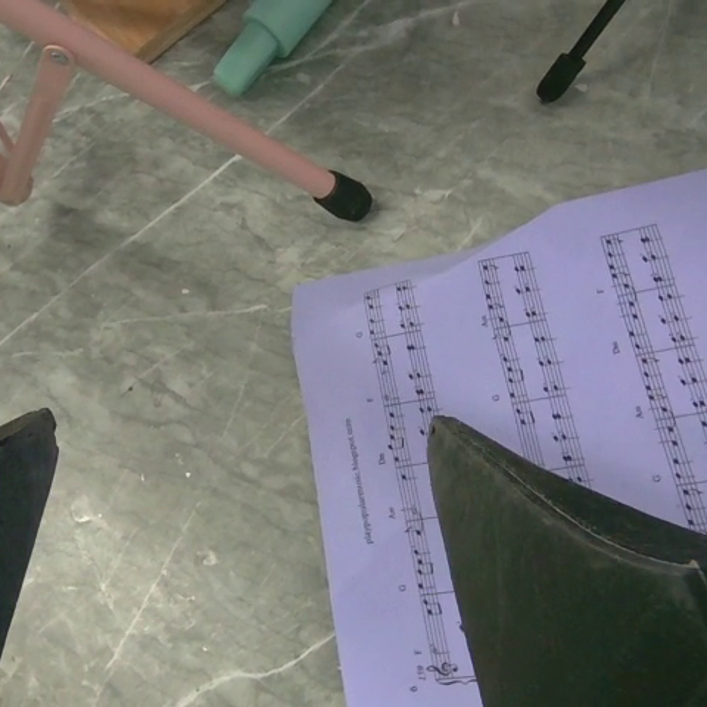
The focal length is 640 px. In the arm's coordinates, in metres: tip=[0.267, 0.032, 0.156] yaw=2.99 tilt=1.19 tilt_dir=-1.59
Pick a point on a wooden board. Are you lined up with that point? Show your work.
Wooden board: at (134, 30)
Going straight down, the gripper lands at: (351, 486)
Offset right in the image ≈ -0.121 m
Offset up in the image ≈ 0.273 m
Image right, in the arm's axes = (cos(yaw), sin(yaw)) = (cos(2.99), sin(2.99)) = (-0.989, 0.151)
Image up, in the arm's axes = (-sin(yaw), cos(yaw)) = (-0.151, -0.989)
Move = offset right × image right + offset up × image up = -0.121 × (-0.989, 0.151) + 0.273 × (-0.151, -0.989) = (0.078, -0.288) m
Goal = tip + move = (0.267, 0.032) + (0.078, -0.288) = (0.345, -0.256) m
Distance to move = √(0.078² + (-0.288)²) = 0.298 m
Lined up (within 0.02 m)? 0.298 ≥ 0.02, so no
